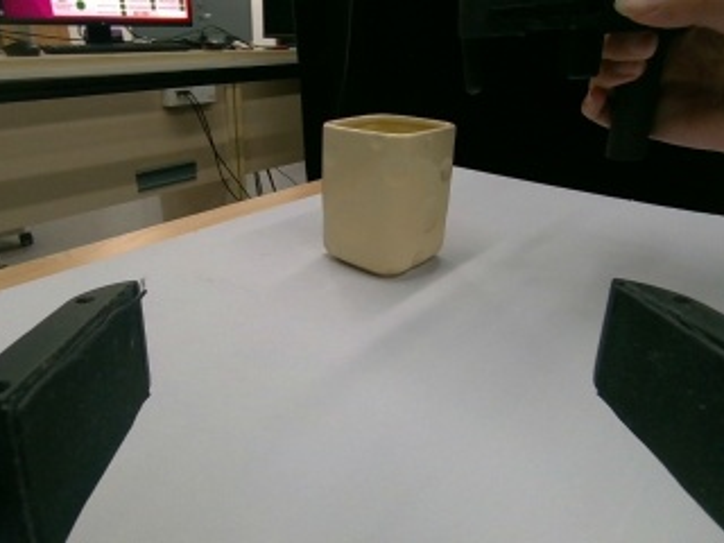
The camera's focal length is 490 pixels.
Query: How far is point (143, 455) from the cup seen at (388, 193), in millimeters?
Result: 225
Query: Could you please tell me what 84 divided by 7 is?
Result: 12
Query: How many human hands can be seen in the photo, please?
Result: There is one human hand in view.
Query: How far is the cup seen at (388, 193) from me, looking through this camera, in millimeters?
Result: 347
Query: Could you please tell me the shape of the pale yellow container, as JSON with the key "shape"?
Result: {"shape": "square with rounded corners"}
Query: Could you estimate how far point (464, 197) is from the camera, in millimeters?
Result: 577
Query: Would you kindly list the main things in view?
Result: Yellow cup, white tabletop, gripper jaws, hand, desk, monitor, cables
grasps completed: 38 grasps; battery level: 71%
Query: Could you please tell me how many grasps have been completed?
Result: 38 grasps
